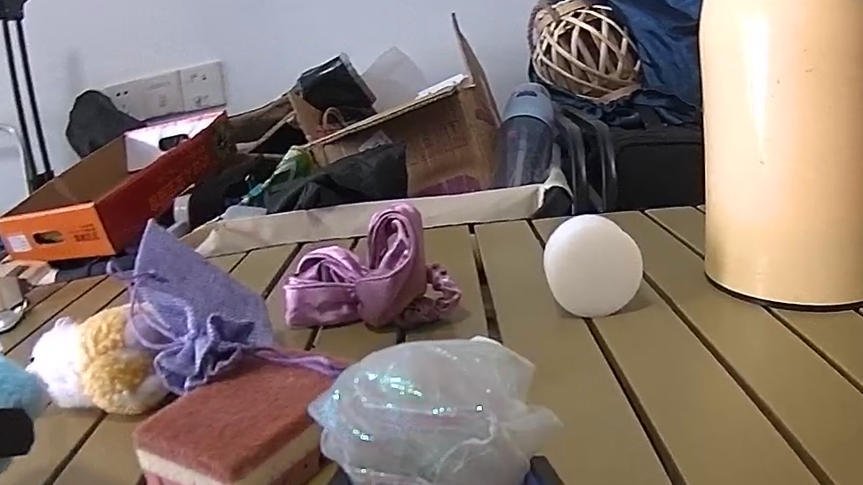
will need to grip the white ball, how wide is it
Somewhere near 0.062 m.
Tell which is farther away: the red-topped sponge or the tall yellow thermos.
Probably the tall yellow thermos.
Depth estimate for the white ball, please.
Depth: 0.403 m.
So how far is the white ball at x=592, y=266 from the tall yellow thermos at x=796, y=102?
Roughly 0.167 m.
